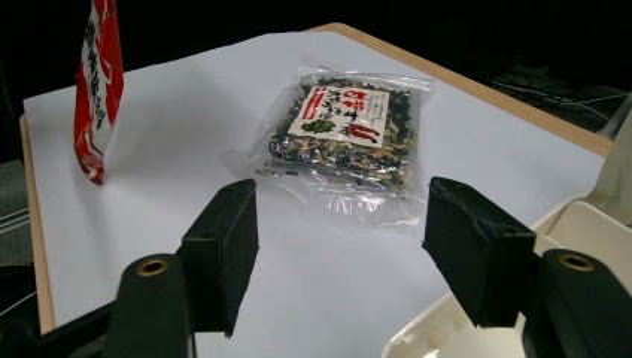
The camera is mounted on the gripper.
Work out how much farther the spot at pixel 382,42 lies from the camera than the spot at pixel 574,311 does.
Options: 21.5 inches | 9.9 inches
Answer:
21.5 inches
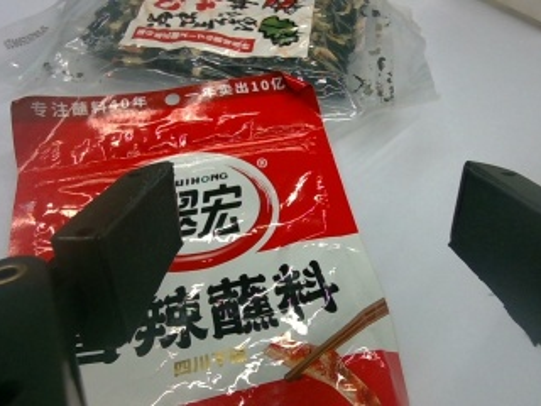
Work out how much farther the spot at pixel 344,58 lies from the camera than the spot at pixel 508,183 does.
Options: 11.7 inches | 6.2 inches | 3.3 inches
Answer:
6.2 inches
